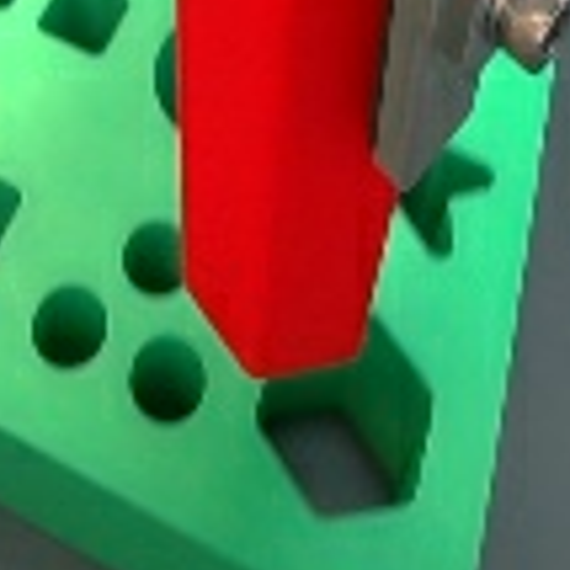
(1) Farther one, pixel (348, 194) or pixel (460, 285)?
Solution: pixel (460, 285)
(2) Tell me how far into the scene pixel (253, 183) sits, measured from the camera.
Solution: 15.1 cm
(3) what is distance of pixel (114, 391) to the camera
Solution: 23.8 cm
